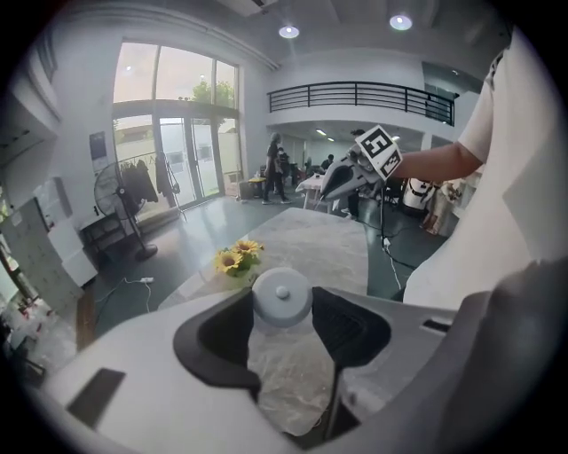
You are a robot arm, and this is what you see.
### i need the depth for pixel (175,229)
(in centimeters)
232.9 cm

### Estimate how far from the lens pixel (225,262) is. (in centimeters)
41.5 cm

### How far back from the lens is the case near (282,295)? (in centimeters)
9.5 cm

